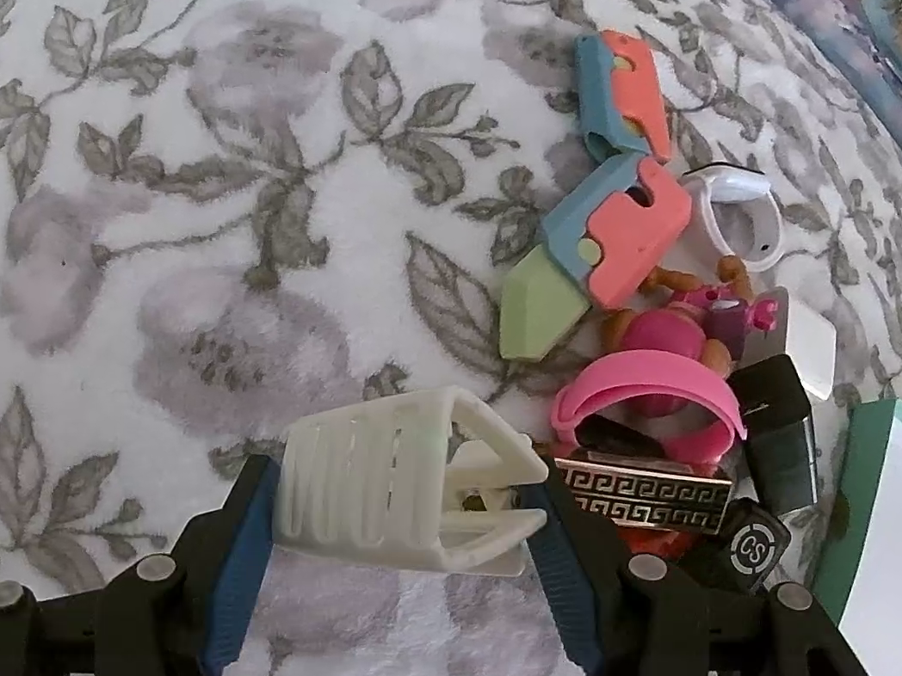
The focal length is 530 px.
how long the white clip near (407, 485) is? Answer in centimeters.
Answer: 5.0
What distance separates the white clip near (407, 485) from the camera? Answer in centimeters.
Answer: 8.3
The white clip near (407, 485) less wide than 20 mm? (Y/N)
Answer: N.
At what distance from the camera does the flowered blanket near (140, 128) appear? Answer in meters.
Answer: 0.178
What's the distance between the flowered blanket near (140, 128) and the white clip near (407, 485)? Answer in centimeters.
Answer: 17.3
